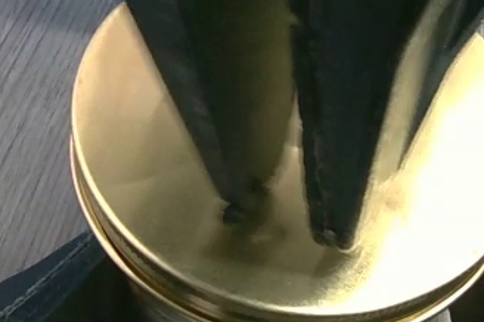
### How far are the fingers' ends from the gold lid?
Roughly 6.5 centimeters.

